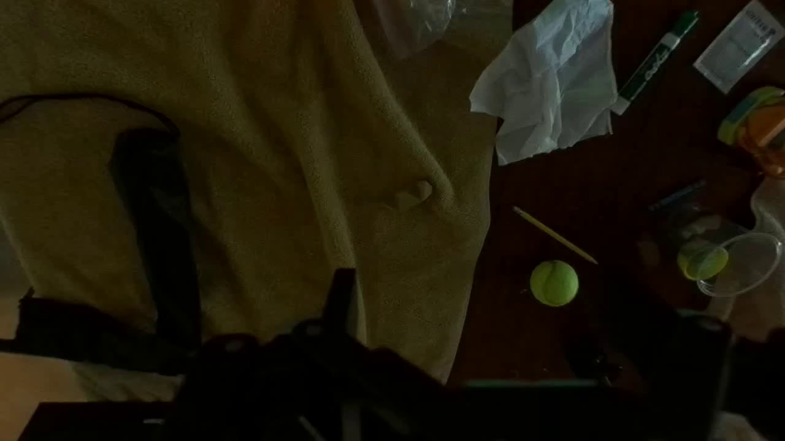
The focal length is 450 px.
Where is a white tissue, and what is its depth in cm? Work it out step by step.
Location: (549, 91)
Endpoints: (474, 85), (615, 77)
Apparent size = √((615 − 474)² + (85 − 77)²) = 141 px
Real size ≈ 15.9 cm
Distance = focal length × real size / apparent size = 450 × 15.9 / 141 = 50.7 cm
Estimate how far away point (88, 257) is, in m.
0.567
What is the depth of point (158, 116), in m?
0.477
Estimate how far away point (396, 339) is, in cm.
69.4
